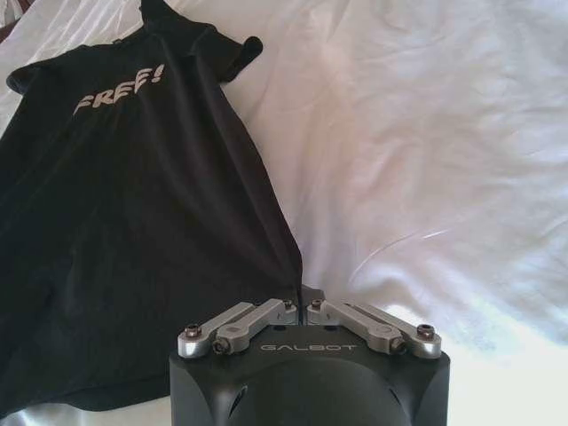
Estimate the extra distance from the camera to the surface at (81, 89) compared with the surface at (321, 151).
(A) 207 mm (B) 449 mm (C) 95 mm (D) 44 mm
Answer: A
the camera and the T-shirt seen at (134, 213) less than 230 mm apart?
(A) Yes (B) No
Answer: B
i need the depth for the surface at (343, 218)
(A) 185 mm (B) 287 mm (C) 443 mm (D) 120 mm
Answer: B
